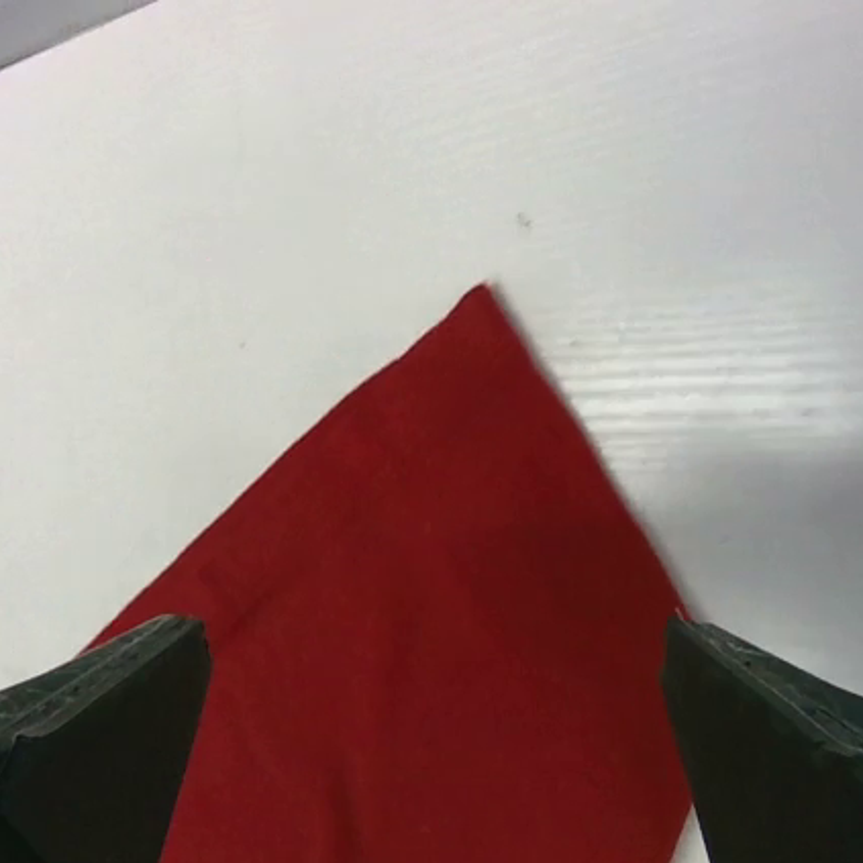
The gripper tips — how far from the red cloth at [435, 790]?
(1) 11cm
(2) 3cm
(3) 6cm
(4) 21cm
1
